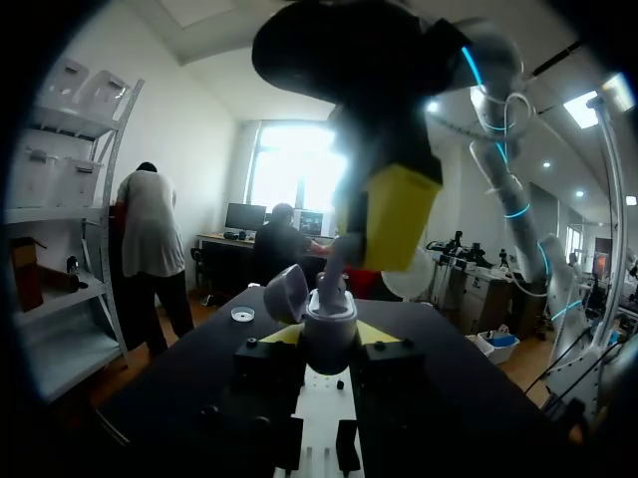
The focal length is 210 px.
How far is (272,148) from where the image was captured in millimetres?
2844

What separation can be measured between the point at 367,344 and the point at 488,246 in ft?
9.939

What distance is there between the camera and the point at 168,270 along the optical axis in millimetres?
790

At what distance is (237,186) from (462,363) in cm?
324.7

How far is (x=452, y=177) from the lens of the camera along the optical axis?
8.376 feet

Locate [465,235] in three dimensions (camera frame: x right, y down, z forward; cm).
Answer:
(186.7, -11.4, 243.7)

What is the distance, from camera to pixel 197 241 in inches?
88.35

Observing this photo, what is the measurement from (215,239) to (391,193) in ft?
7.976

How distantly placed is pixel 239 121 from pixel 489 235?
4028 mm

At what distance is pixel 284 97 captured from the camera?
2.128 metres

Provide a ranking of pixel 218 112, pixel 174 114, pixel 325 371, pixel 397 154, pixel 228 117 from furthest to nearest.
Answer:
pixel 228 117
pixel 218 112
pixel 174 114
pixel 325 371
pixel 397 154

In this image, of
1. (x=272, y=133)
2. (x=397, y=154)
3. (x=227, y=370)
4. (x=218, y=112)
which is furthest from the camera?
(x=272, y=133)

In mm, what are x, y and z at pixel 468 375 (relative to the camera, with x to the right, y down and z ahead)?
(271, 257, 279)

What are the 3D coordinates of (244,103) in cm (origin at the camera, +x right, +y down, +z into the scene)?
(-112.7, -189.6, 219.4)

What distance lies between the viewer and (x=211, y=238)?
2.131m

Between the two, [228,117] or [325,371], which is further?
[228,117]

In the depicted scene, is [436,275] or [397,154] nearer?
[397,154]

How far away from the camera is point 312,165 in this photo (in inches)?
112.36

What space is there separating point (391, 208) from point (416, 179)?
0.014 meters

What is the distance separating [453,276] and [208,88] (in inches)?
143.12

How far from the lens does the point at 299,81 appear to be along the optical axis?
99mm

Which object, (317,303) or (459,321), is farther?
(459,321)

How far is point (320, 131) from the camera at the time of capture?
9.127 ft
